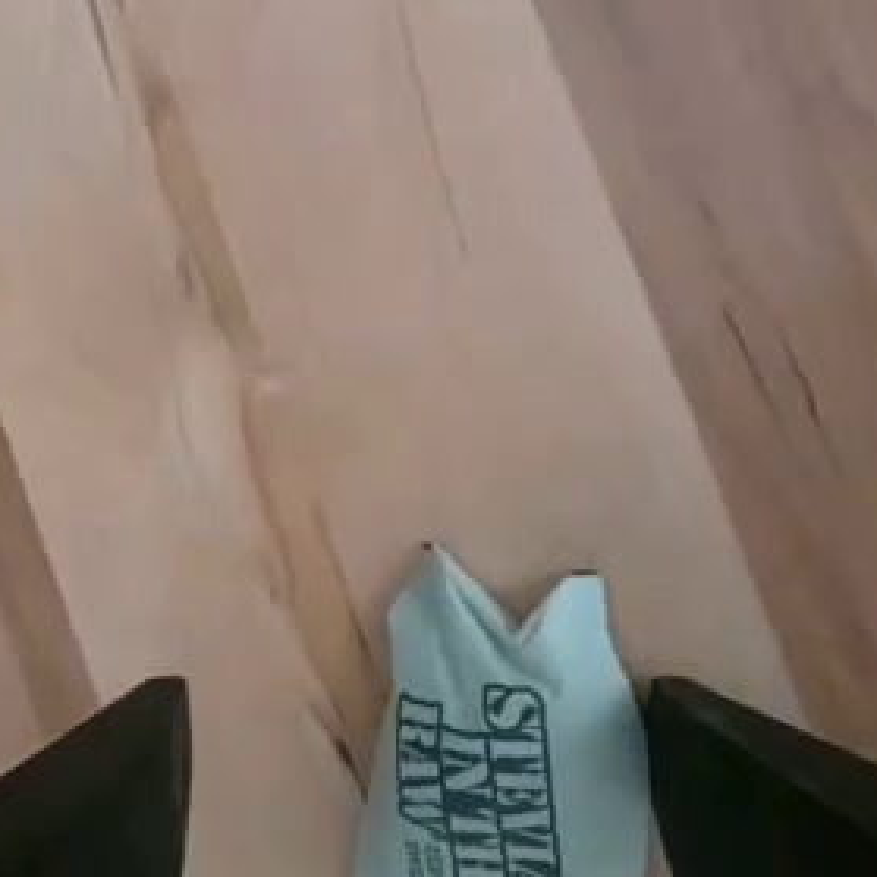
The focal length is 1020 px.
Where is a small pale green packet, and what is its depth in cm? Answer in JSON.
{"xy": [504, 812], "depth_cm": 10.6}
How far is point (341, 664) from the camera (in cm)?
11.4
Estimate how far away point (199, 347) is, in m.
0.115
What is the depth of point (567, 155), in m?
0.095
